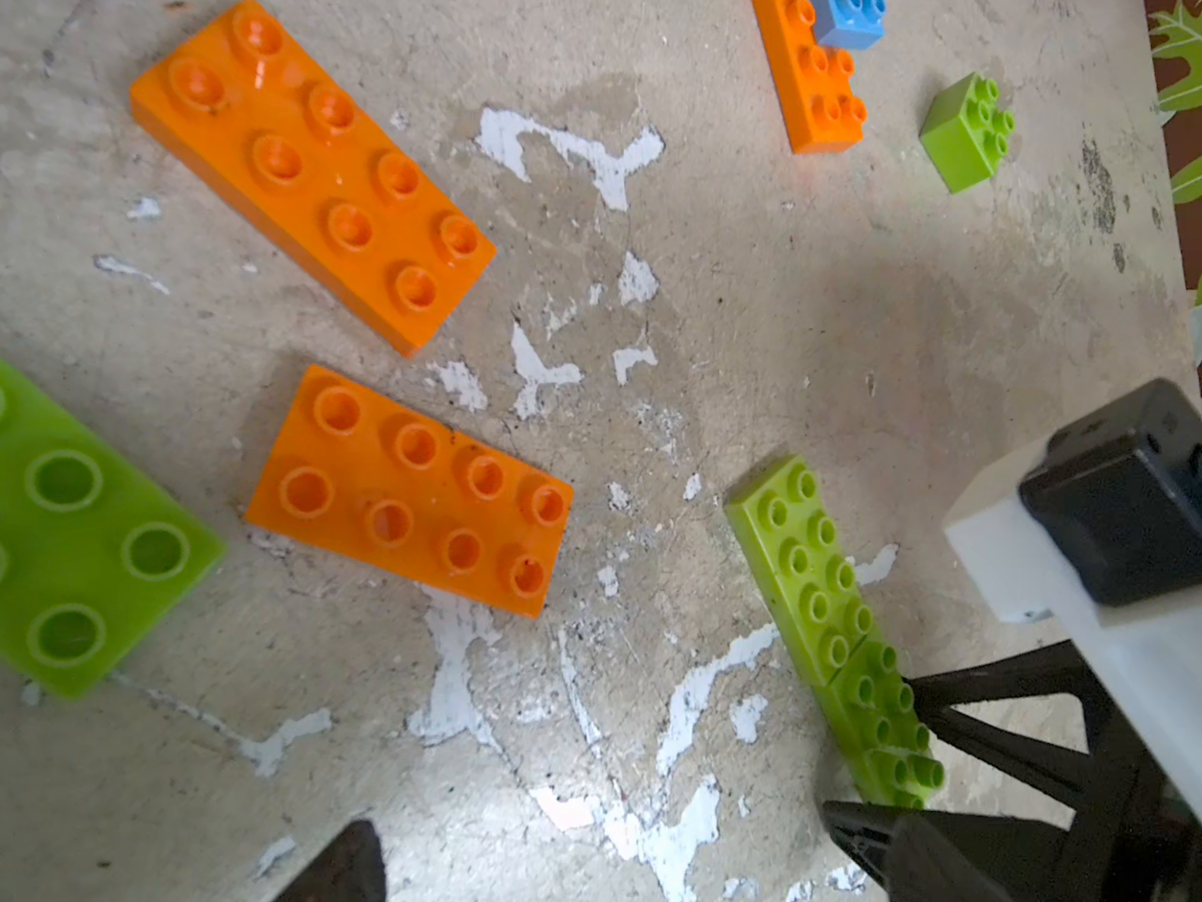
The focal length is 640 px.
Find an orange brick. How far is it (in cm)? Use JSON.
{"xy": [245, 109], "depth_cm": 12.4}
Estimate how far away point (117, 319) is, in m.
0.118
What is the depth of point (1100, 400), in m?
0.384
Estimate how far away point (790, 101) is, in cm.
22.9
